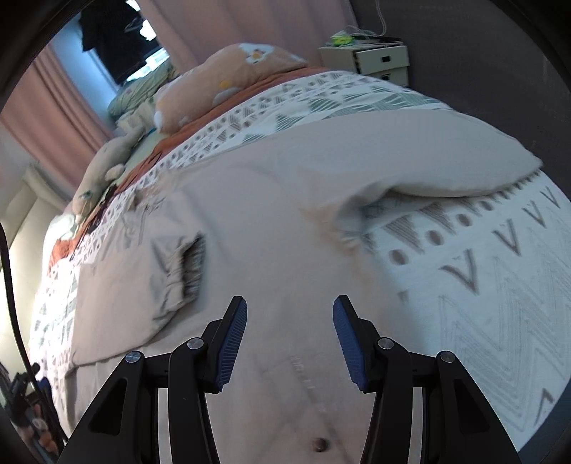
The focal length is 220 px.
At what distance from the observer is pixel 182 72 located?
2.991 ft

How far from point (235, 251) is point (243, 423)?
189 mm

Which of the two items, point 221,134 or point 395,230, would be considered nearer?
point 395,230

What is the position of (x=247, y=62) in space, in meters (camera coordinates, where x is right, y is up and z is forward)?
(-0.163, 0.700, 0.612)

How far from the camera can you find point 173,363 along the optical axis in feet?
0.20

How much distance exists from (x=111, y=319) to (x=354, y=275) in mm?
393

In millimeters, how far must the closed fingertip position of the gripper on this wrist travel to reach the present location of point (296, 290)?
76

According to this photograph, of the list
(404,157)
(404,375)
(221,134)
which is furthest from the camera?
(221,134)

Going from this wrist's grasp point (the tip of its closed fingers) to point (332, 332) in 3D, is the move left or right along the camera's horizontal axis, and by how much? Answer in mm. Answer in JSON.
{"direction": "right", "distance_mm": 34}

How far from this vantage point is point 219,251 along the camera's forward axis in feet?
0.87

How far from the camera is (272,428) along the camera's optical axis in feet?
0.46

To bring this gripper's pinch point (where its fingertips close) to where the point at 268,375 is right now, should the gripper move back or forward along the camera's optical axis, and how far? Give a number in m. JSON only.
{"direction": "forward", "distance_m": 0.032}

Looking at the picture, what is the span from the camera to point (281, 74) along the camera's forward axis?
0.64m

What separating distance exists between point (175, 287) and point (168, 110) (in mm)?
778

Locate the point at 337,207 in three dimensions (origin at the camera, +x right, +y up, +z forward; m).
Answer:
(0.043, 0.035, 0.198)

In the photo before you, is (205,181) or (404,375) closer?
(404,375)

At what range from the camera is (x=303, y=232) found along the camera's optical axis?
0.24 meters

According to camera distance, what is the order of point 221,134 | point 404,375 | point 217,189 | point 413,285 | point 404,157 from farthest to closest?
point 221,134
point 217,189
point 404,157
point 413,285
point 404,375

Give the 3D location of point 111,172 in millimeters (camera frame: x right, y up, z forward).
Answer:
(-927, 383, 813)

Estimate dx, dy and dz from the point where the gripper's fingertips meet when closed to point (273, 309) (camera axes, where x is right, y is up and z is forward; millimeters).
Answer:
(-17, -22, 70)

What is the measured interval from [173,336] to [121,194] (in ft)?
2.06

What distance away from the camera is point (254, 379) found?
0.16 meters

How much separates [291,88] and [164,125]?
0.52 metres

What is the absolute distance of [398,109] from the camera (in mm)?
316

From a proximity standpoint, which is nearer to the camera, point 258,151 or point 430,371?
point 430,371

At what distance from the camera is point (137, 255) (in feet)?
1.11

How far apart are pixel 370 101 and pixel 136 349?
23.31 inches
